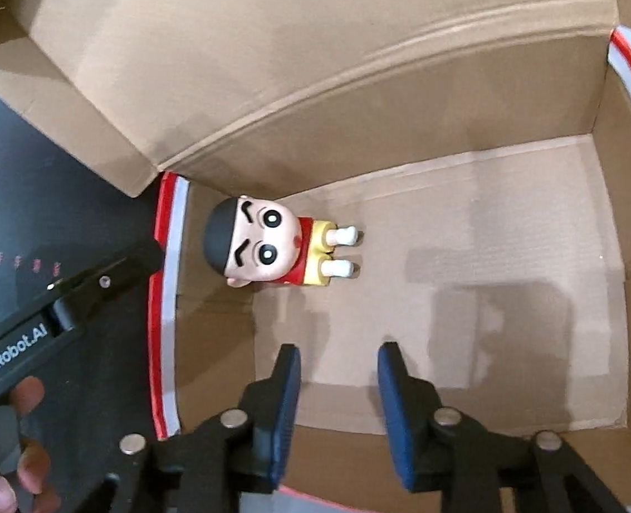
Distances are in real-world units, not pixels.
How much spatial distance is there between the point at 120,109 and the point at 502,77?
0.240 m

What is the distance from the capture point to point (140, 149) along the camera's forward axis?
0.230m

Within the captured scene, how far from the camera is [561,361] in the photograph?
0.168m

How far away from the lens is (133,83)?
0.577 feet

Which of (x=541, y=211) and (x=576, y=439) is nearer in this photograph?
(x=576, y=439)

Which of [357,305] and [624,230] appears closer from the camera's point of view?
[624,230]

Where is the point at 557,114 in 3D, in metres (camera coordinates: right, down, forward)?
(0.149, -0.091, 0.161)

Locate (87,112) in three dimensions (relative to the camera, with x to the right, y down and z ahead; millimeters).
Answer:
(-169, -104, 193)

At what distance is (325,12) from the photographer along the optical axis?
0.414ft

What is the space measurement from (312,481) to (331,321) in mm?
131

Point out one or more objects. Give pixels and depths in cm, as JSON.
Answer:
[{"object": "box", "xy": [504, 231], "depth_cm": 20.5}]

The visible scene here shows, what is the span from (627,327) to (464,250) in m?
0.129

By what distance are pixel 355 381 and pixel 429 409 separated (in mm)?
171

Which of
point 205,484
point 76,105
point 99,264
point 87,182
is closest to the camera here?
point 205,484

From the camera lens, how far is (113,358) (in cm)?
22.3

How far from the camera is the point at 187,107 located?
19.0 cm

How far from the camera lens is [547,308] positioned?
0.180m

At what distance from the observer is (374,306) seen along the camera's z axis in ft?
0.809
